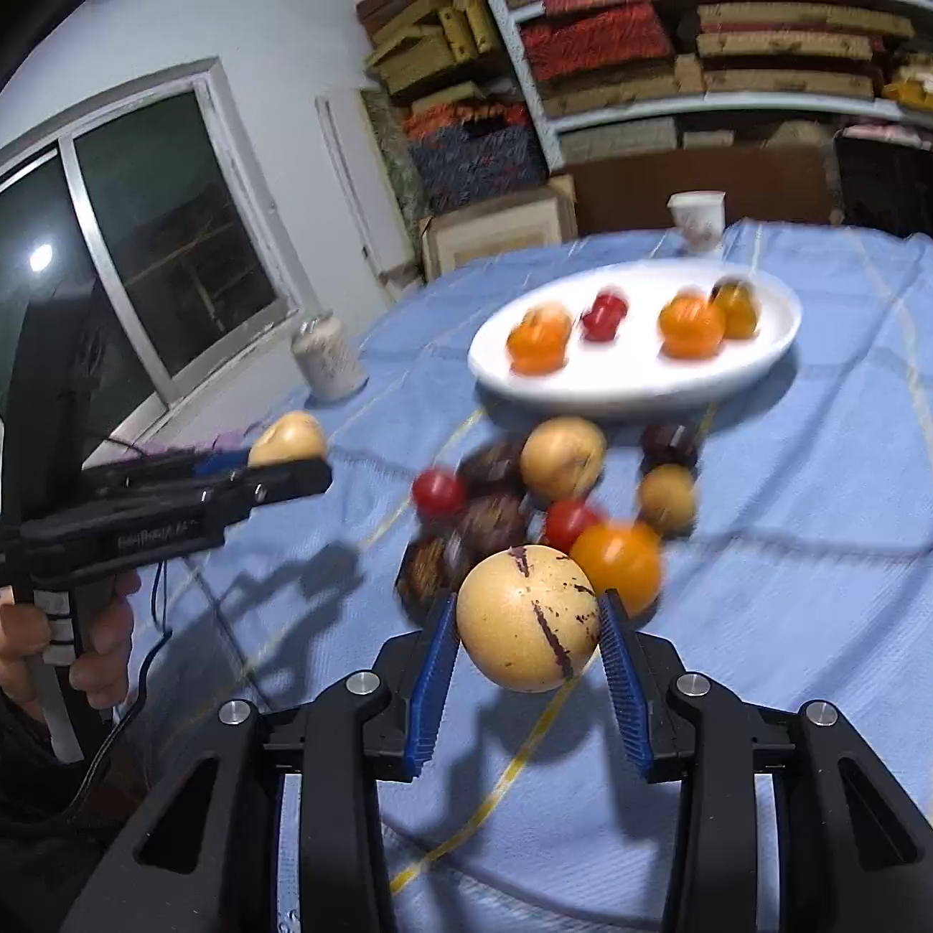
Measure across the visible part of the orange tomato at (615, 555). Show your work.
Physical size ≈ 3.6 cm
Edges: (581, 533), (660, 584)
Apparent size = √((660 - 581)² + (584 - 533)²) = 94 px
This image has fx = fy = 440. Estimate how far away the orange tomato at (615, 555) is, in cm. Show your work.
Distance from the camera = focal length × physical size / apparent size = 440 × 3.6 / 94 = 16.9 cm
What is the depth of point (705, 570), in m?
0.176
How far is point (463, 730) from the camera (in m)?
0.150
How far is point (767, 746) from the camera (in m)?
0.061
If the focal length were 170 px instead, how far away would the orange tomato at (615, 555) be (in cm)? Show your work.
Distance from the camera = focal length × physical size / apparent size = 170 × 3.6 / 94 = 6.5 cm
